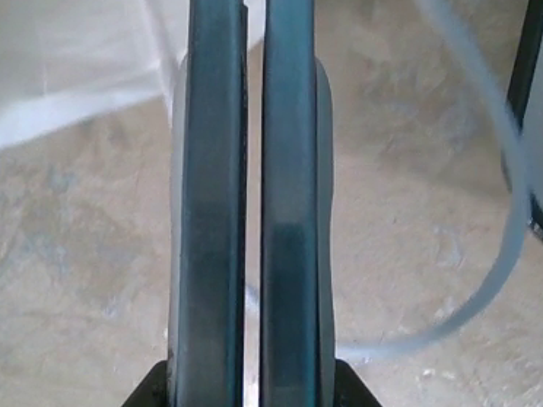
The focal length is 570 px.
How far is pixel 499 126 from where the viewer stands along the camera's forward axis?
0.639 feet

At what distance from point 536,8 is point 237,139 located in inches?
5.49

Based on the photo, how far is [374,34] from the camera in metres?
0.210

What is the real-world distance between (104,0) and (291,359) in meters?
0.221

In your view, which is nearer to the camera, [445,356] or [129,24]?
[445,356]

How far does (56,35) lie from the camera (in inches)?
10.09

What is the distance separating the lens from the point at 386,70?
209 mm

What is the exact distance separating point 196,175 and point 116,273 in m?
0.185

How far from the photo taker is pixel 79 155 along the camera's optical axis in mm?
257

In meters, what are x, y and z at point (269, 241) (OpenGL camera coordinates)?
(0.000, -0.005, -0.077)

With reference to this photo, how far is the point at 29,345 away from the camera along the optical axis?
0.266 m

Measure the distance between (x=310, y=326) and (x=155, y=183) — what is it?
0.178 metres

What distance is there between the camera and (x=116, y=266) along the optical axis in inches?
9.80

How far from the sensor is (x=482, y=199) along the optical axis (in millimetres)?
197

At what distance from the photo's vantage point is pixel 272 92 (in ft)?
0.264

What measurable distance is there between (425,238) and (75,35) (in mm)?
175

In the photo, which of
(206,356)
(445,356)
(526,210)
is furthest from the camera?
(445,356)

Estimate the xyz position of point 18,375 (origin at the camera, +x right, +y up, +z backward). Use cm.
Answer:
(-12.2, -8.3, -26.8)

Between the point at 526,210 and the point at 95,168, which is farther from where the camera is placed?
the point at 95,168

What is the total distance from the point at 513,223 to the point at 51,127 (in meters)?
0.200

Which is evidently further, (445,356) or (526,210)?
(445,356)

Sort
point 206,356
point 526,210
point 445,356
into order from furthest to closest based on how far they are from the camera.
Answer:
point 445,356 → point 526,210 → point 206,356

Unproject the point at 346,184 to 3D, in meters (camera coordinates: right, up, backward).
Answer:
(0.028, 0.007, -0.213)
